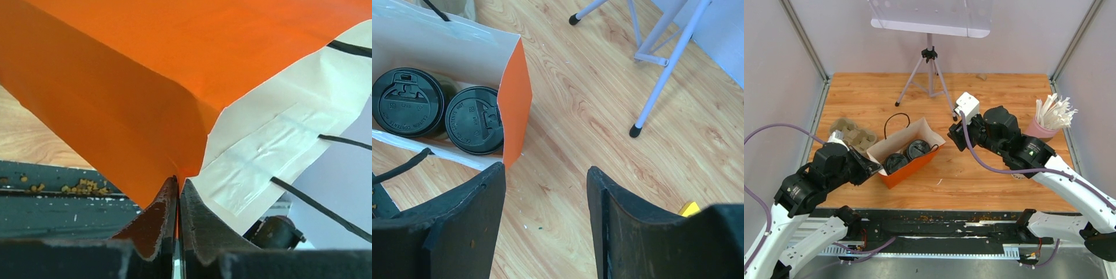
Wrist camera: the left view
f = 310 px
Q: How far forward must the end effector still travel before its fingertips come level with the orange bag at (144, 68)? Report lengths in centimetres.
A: 1.4 centimetres
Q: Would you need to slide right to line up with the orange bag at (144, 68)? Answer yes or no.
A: No
